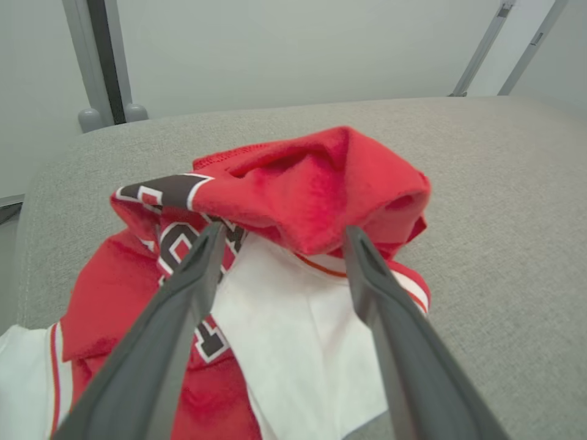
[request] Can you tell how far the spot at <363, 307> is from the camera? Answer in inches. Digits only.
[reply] 3.3
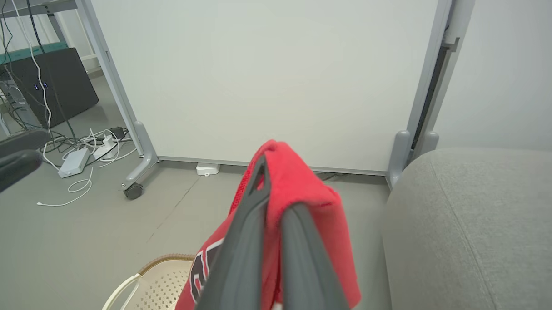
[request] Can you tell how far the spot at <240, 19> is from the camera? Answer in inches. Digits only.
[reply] 23.0
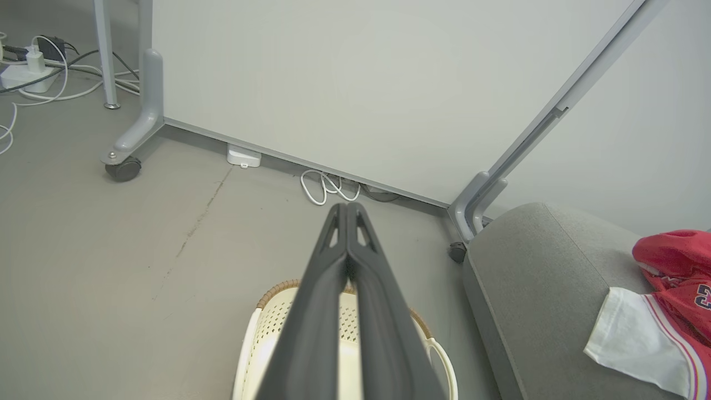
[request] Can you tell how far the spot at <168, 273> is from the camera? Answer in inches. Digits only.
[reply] 19.9
